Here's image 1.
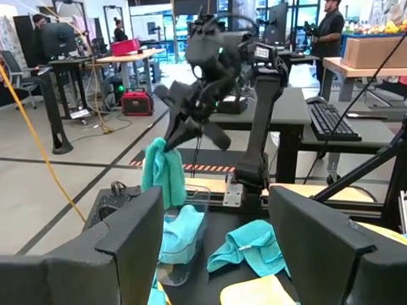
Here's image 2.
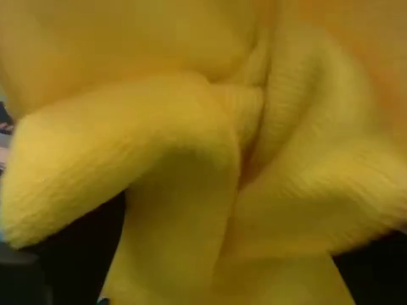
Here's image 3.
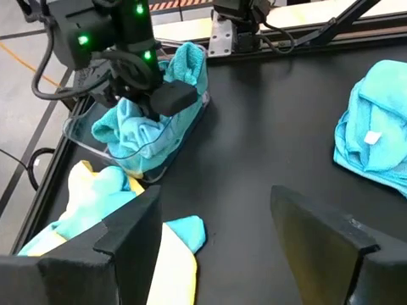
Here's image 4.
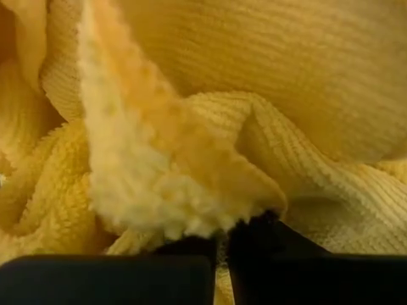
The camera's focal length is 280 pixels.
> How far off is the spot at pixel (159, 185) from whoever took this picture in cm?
roughly 7 centimeters
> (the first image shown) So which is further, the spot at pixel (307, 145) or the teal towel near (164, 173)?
the spot at pixel (307, 145)
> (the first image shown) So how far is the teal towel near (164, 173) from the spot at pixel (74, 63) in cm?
roughly 470 centimeters
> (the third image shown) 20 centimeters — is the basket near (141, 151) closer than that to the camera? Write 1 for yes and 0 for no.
0
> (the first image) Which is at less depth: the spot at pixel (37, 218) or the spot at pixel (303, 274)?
the spot at pixel (303, 274)
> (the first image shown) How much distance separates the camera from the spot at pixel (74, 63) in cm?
roughly 447 centimeters
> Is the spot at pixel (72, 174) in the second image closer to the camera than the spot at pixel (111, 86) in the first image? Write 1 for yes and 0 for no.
1
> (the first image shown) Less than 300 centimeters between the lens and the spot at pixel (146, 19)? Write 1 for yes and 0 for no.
0
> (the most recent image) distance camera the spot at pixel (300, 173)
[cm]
roughly 8 centimeters
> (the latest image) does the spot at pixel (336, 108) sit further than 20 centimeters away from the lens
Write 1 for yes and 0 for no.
0
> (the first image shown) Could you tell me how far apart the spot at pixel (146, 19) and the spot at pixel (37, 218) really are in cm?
roughly 466 centimeters
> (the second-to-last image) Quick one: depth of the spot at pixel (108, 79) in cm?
roughly 36 centimeters
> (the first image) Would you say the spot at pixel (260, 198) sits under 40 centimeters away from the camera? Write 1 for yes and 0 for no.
0
